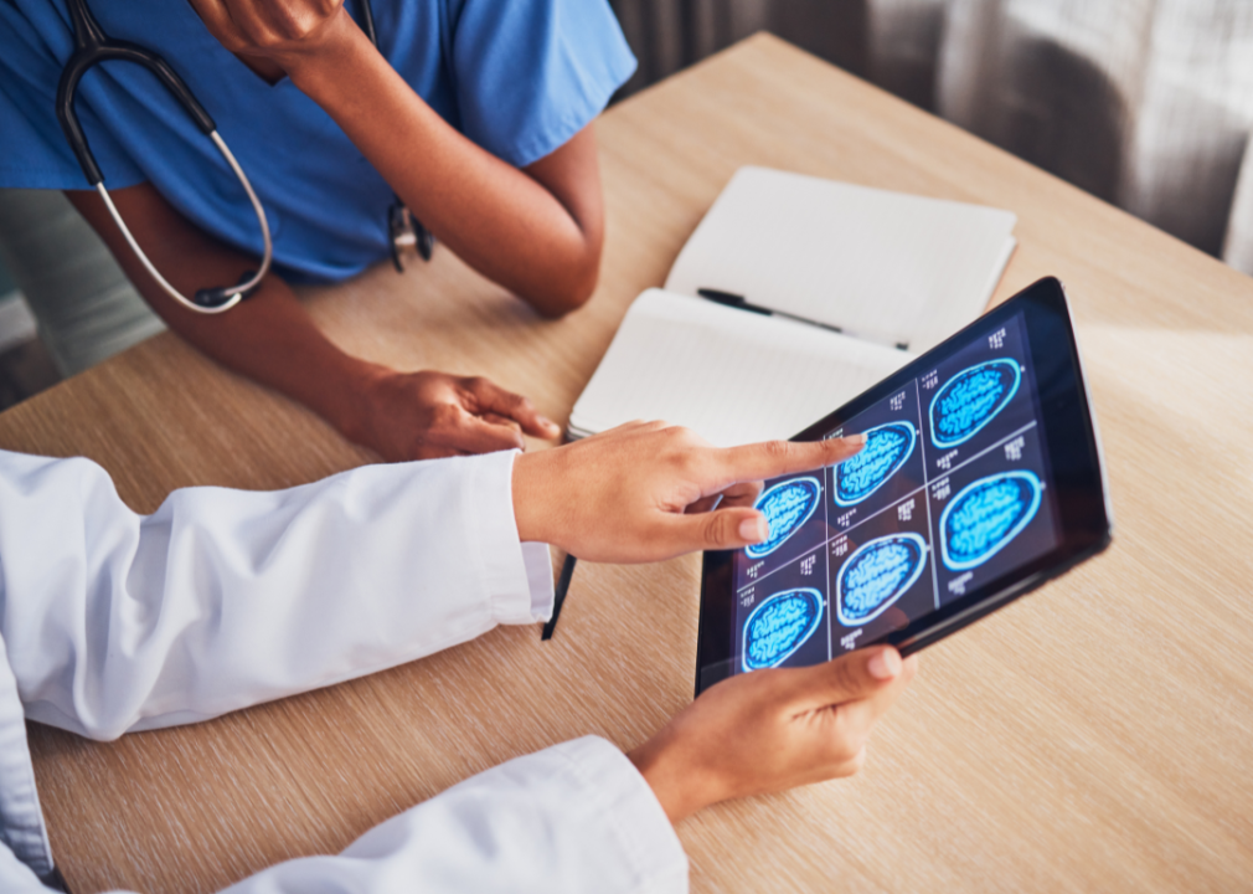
- Need depth of the tablet seen at (x=922, y=504) from the camera. [cm]
- around 50.0 centimeters
- Calculate the distance from the stethoscope tubing seen at (x=228, y=291) to pixel (x=969, y=564). [cm]
- around 47.9 centimeters
- From the camera, how far is the stethoscope tubing seen at (x=228, y=291) (cm)?
- around 69.8 centimeters
- What distance is the lab coat cuff seen at (x=505, y=550) from the camera at (cm)?
- around 55.4 centimeters
- Tell me the distance between the camera and the pen on notebook seen at (x=769, y=313). [cm]
- around 70.2 centimeters
- What is the depth value of the open notebook seen at (x=813, y=296) (cm)?
- around 70.2 centimeters
- Pixel (x=969, y=564) or pixel (x=200, y=311): which one is farther away from the camera?
- pixel (x=200, y=311)
